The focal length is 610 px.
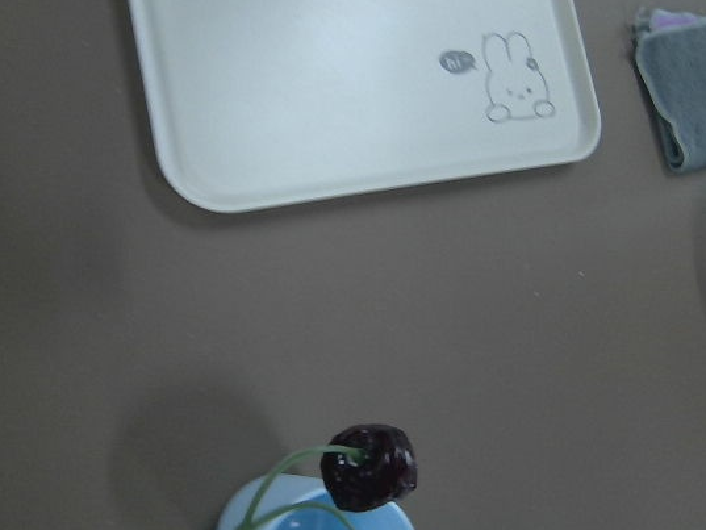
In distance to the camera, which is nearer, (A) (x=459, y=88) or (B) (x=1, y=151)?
(B) (x=1, y=151)

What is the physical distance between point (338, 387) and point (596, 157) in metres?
0.259

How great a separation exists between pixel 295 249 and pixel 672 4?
0.402 meters

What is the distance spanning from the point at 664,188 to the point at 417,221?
0.226m

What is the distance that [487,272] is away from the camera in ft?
1.277

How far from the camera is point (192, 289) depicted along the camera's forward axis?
0.307m

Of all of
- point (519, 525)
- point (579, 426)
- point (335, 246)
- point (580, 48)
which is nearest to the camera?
point (335, 246)

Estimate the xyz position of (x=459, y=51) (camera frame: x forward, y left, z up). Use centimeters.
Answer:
(40.1, -7.0, 14.0)

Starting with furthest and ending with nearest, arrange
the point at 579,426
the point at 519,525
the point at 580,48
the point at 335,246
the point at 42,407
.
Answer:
the point at 580,48
the point at 579,426
the point at 519,525
the point at 335,246
the point at 42,407

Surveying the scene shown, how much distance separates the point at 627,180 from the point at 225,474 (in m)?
0.349

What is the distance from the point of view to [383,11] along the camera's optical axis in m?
0.379

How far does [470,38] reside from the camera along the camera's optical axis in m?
0.407

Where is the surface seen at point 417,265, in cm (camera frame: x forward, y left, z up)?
(36.7, -3.8, 0.0)

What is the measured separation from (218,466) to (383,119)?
21.6cm

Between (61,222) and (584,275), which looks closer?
(61,222)

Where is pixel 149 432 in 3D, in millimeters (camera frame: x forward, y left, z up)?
(290, 97, -79)

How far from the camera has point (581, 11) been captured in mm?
461

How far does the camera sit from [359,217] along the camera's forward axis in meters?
0.354

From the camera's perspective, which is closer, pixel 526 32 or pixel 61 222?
pixel 61 222

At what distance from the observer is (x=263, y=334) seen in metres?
0.320

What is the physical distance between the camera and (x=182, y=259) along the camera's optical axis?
0.306 m

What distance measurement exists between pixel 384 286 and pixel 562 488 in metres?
0.175

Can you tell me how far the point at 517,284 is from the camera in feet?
1.308
